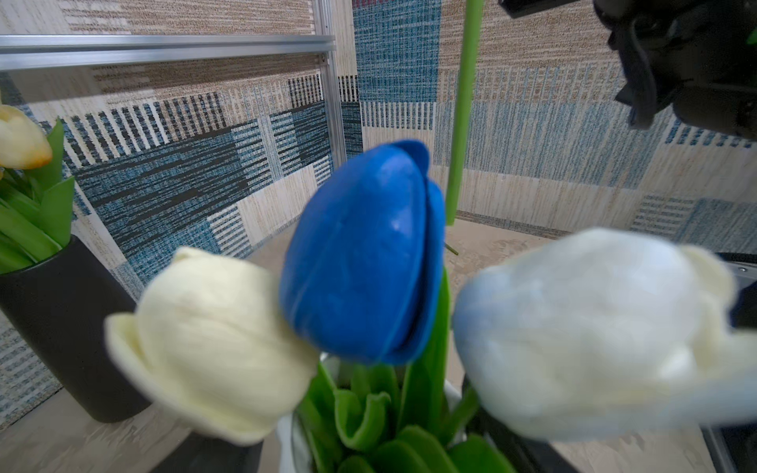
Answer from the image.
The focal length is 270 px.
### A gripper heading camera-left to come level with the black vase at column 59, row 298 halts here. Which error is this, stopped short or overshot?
stopped short

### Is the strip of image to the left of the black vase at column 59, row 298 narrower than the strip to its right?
yes

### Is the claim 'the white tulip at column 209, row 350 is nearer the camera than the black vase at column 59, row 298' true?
yes

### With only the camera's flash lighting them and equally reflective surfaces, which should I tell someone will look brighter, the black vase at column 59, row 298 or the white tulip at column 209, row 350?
the white tulip

